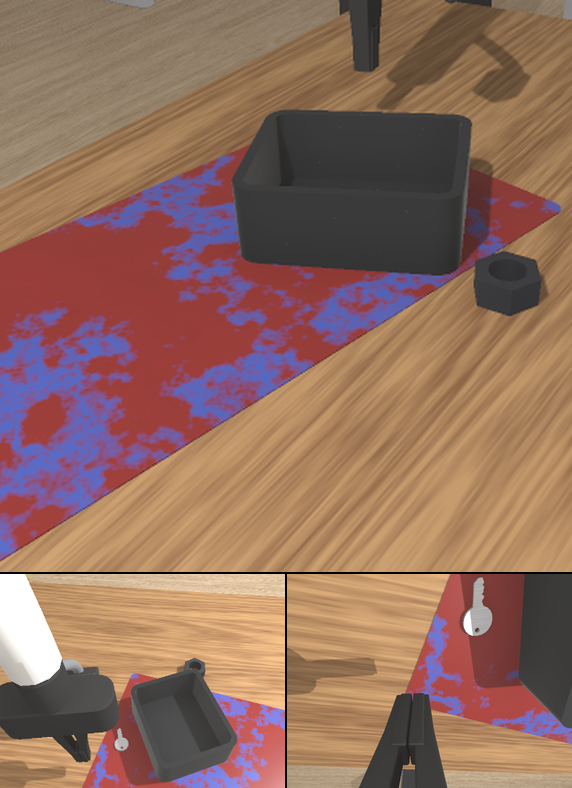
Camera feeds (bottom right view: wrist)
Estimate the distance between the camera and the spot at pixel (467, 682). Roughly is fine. 16 centimeters
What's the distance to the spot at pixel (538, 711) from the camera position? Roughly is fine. 19 centimeters
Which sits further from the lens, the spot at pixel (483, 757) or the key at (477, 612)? The spot at pixel (483, 757)
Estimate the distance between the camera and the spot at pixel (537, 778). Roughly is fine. 180 centimeters
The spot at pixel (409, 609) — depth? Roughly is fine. 12 centimeters
